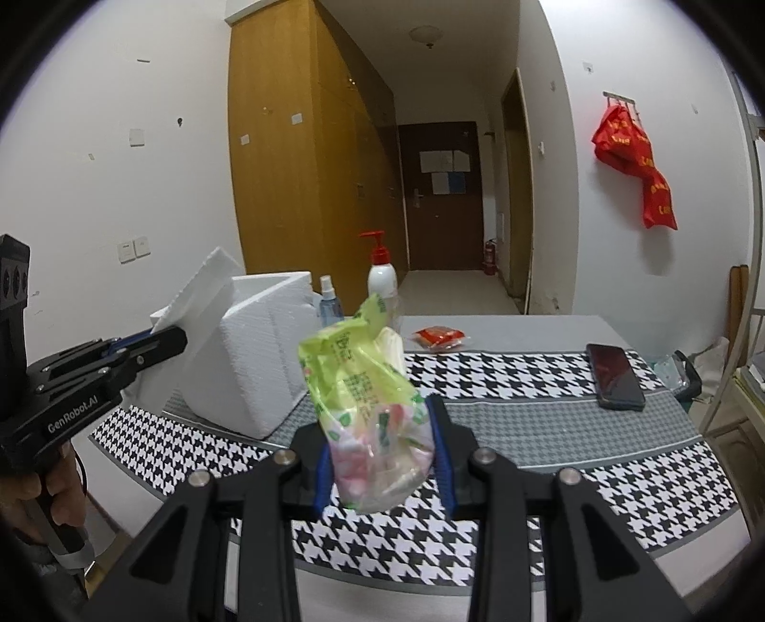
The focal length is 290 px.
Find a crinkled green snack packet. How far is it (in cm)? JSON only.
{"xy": [370, 411], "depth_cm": 9.1}
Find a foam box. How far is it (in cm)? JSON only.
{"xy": [243, 381], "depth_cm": 28.0}
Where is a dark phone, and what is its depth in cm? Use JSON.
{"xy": [617, 385], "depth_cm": 30.5}
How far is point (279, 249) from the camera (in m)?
1.574
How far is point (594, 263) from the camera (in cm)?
109.9
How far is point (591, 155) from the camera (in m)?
0.898
